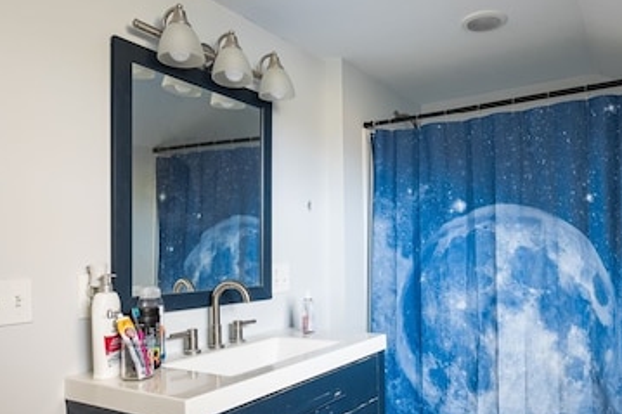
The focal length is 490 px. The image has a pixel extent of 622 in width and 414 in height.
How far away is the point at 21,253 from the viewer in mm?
1372

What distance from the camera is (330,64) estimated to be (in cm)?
249

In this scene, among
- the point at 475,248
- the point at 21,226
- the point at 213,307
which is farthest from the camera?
the point at 475,248

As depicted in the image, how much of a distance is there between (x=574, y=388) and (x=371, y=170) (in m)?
1.42

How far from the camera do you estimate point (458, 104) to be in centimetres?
296

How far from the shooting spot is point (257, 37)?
7.10 feet

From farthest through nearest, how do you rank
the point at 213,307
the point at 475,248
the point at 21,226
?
the point at 475,248
the point at 213,307
the point at 21,226

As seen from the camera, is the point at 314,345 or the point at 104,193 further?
the point at 314,345

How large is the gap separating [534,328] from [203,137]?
5.16 feet

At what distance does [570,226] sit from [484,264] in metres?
0.40

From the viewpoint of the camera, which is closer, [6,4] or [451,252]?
[6,4]

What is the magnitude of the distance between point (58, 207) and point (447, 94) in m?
2.20

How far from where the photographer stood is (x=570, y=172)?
1943mm

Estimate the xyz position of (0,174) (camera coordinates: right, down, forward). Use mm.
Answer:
(-780, -76, 1358)

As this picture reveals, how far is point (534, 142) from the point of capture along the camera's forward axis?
2.05m

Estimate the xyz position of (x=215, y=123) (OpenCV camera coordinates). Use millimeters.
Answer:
(-354, -312, 1971)

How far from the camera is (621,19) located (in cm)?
175

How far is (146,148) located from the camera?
1.70m

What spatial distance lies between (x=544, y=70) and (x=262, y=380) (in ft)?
6.87

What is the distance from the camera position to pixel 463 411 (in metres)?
2.13

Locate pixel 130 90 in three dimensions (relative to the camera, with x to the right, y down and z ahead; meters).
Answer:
(-0.56, -0.36, 1.66)

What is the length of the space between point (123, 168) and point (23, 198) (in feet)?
0.96
